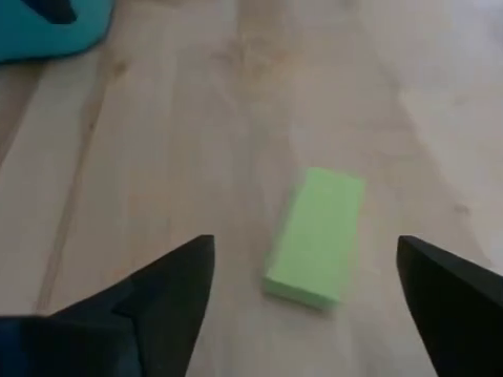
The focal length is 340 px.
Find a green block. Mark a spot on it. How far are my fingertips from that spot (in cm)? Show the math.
Where the fingertips would meet: at (306, 247), depth: about 10.9 cm
Green block: at (310, 259), depth: about 13.7 cm
Forward = object depth - fingertip depth = 13.7 - 10.9 = 2.8 cm
Right of the fingertips: about 0.4 cm
Down from the fingertips: about 1.0 cm
Distance = sqrt(forward^2 + right^2 + down^2) = sqrt(2.8^2 + 0.4^2 + 1.0^2) = 3.0 cm
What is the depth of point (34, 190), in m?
0.18
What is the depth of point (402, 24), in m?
0.27
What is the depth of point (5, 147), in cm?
19.7
